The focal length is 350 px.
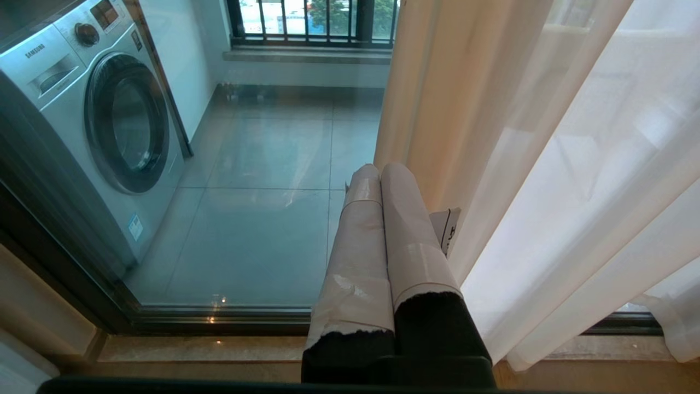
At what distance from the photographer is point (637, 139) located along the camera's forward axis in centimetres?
49.3

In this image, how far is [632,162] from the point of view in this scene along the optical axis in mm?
512

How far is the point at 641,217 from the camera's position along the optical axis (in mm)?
548

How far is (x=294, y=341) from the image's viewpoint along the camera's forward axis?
0.93 metres

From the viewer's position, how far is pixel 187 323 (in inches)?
36.44

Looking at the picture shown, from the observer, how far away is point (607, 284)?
680 millimetres

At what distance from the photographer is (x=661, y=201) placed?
525 millimetres

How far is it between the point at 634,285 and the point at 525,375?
18.01 inches

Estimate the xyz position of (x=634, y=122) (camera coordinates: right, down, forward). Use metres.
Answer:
(0.388, -0.104, 0.482)

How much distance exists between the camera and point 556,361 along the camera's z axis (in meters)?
1.01

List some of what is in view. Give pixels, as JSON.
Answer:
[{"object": "beige drape", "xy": [438, 81]}, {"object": "door track", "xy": [219, 318]}]

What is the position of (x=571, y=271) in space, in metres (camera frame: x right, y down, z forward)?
(0.408, 0.136, 0.654)
